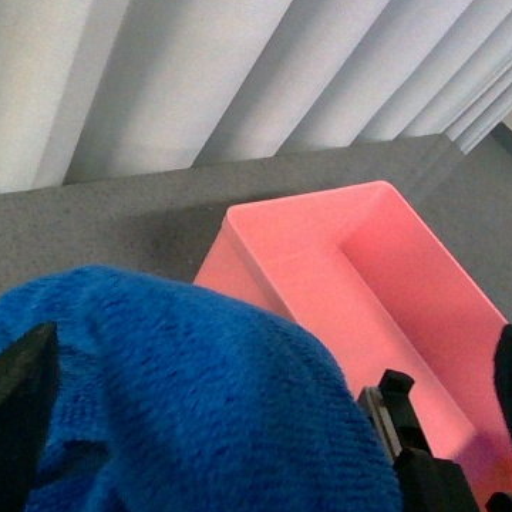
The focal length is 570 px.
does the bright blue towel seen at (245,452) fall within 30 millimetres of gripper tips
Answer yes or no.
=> Yes
